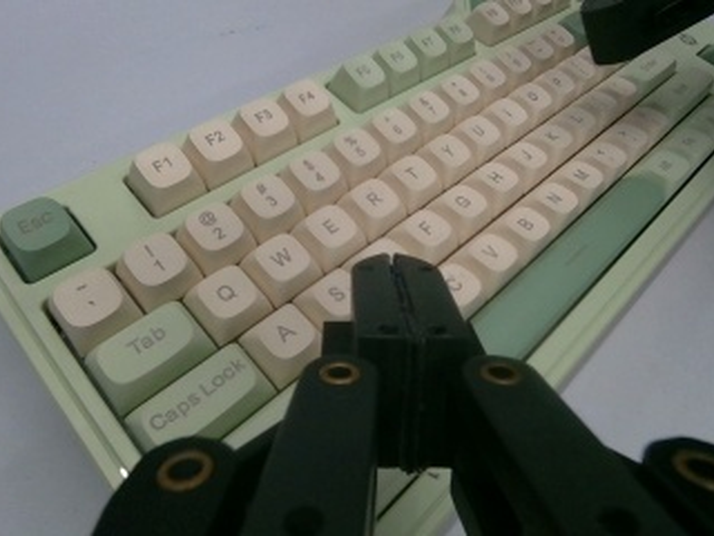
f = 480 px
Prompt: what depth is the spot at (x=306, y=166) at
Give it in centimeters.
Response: 15.5 centimeters

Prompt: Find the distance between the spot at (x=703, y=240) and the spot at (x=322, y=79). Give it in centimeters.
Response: 17.4 centimeters

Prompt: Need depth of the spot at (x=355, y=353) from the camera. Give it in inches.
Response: 3.0 inches

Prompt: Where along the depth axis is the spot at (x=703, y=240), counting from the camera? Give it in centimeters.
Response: 21.0 centimeters

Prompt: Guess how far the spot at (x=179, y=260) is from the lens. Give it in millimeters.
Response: 129 millimeters

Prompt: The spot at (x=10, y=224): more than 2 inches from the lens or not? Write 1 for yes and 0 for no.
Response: 1

